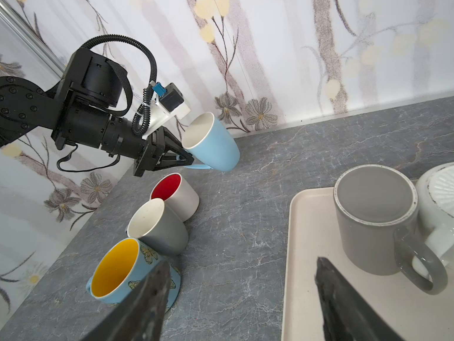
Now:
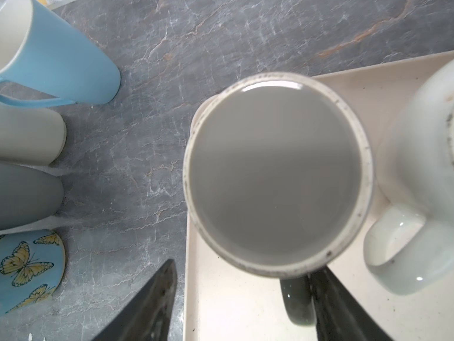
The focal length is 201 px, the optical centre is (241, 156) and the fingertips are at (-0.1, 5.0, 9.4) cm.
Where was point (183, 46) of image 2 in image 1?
[283, 166]
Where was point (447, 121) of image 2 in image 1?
[427, 187]
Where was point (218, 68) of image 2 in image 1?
[305, 178]
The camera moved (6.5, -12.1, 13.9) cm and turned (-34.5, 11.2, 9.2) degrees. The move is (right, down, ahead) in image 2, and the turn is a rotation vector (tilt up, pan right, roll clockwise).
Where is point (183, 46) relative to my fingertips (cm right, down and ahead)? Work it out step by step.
In image 1: (283, 166)
Lens distortion: small
Corrected for the turn = (283, 166) rotated by (34.5, -11.2, -9.2) degrees = (236, 29)
Disparity in x = 236 - 183 = 53 px
Pixels from centre = 236 - 241 = -5 px
Depth = (focal length * move right - pixels from centre * move ahead) / disparity = (201 * 6.5 - (-5) * 13.9) / 53 = (1306.5 - (-69.5)) / 53 = 1376 / 53 = 26.0 cm
Right of the camera ≈ -7.7 cm
Down from the camera ≈ -13.4 cm
From the fingertips = (right, down, depth) - fingertips = (-7.7, -13.4, 26.0) - (-0.1, 5.0, 9.4) = (-7.6, -18.4, 16.6) cm
Between the fingers? no
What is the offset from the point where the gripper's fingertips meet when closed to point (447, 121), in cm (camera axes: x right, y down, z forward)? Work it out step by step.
In image 1: (427, 187)
Lens distortion: small, but non-square pixels can throw off triangulation
Depth by eye ≈ 8.2 cm
Right of the camera = (x - centre x) * depth / focal length = (447 - 241) * 8.2 / 201 = 8.4 cm
Down from the camera = (y - centre y) * depth / focal length = (121 - 156) * 8.2 / 201 = -1.4 cm
From the fingertips = (right, down, depth) - fingertips = (8.4, -1.4, 8.2) - (-0.1, 5.0, 9.4) = (8.5, -6.4, -1.2) cm
Between the fingers? no
